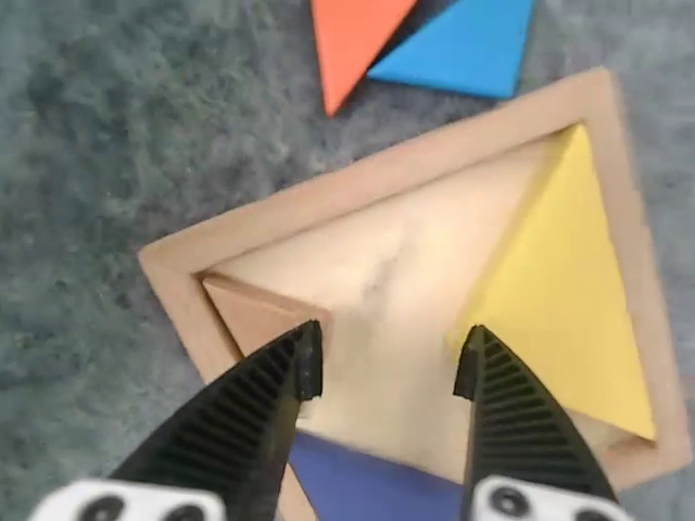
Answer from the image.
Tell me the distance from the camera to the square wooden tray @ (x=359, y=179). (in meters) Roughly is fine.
0.12 m
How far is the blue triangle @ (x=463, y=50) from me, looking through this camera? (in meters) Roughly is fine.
0.11 m
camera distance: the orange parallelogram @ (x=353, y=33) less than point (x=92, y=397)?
yes
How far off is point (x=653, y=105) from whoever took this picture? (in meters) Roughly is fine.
0.13 m
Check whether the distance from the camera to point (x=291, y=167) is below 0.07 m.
no
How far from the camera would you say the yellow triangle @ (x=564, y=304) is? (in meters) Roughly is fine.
0.13 m
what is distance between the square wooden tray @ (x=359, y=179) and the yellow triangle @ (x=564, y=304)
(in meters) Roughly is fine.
0.06 m
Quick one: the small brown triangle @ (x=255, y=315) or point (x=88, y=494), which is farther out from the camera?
the small brown triangle @ (x=255, y=315)
